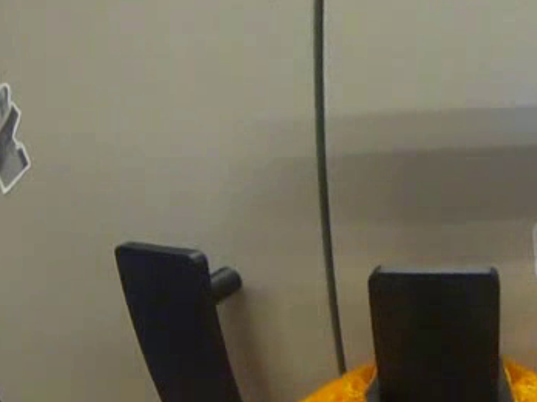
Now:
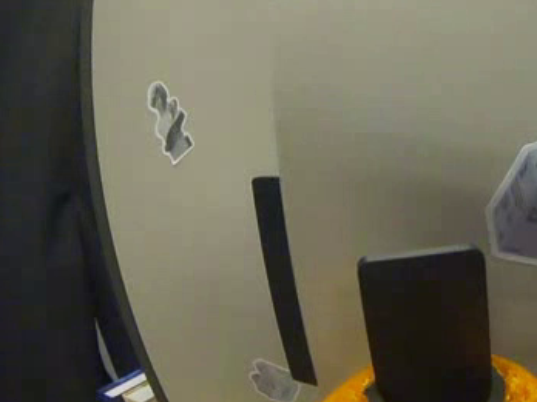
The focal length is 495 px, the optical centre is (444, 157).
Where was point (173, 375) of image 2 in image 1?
out of view
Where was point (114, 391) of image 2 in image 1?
out of view
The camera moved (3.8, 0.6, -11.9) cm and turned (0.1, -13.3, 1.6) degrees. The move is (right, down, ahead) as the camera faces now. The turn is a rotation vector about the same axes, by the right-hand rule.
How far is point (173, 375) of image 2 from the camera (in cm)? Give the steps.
Same point in image 1: out of view, so can't triangulate
Estimated depth ≈ 38.7 cm
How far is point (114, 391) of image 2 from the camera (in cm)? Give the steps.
Same point in image 1: out of view, so can't triangulate
Estimated depth ≈ 48.8 cm
